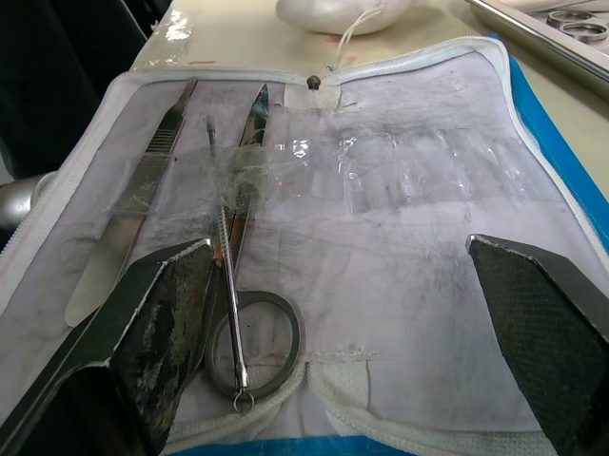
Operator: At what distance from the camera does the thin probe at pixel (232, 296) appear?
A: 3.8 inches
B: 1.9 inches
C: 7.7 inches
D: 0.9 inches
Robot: A
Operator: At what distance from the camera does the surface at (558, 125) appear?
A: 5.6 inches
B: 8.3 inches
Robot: A
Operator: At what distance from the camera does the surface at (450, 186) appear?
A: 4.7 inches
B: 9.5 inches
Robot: A
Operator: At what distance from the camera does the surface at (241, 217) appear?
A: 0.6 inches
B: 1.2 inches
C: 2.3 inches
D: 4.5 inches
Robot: D
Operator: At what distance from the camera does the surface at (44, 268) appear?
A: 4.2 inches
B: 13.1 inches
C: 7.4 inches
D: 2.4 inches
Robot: A
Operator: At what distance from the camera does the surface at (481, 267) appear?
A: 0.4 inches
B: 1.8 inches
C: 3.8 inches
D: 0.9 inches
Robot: C
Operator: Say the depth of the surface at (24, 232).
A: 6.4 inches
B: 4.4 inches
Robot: B
